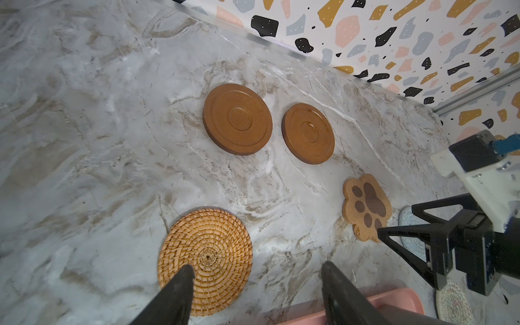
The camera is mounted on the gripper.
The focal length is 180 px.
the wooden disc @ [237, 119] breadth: 0.107 m
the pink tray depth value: 0.308 m
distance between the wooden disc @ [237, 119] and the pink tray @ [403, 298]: 0.393 m
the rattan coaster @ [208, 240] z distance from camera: 0.215 m
